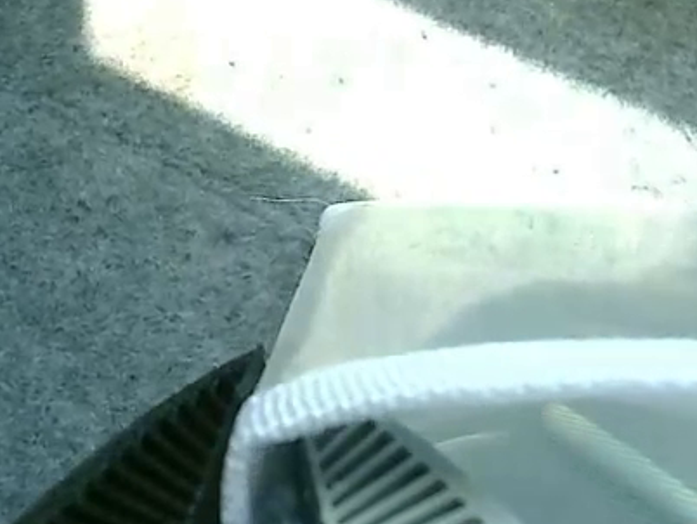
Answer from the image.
From where the camera sits, does the spot at <562, 91> lie nearer than the spot at <92, 488>? True or false?

false

Looking at this photo, what's the depth of the spot at <569, 9>? Answer in centimetres. Reply in plain English.

From where the picture was taken, the spot at <569, 9> is about 31.7 cm away.

I'm trying to figure out if the spot at <222, 153> or the spot at <394, 471> is closer to the camera. Which? Reply in plain English.

In the depth comparison of the spot at <222, 153> and the spot at <394, 471>, the closer one is the spot at <394, 471>.

the camera and the spot at <188, 176> more than 10 cm apart? True or false?

true

Range to the spot at <117, 252>? Answer in centimetres. Reply in plain English.

Measured from the camera, the spot at <117, 252> is 28.0 cm away.

From the spot at <117, 252>, how far is the spot at <569, 9>? Answer in centimetres. Reply in plain English.

The spot at <117, 252> and the spot at <569, 9> sit about 19.9 cm from each other.

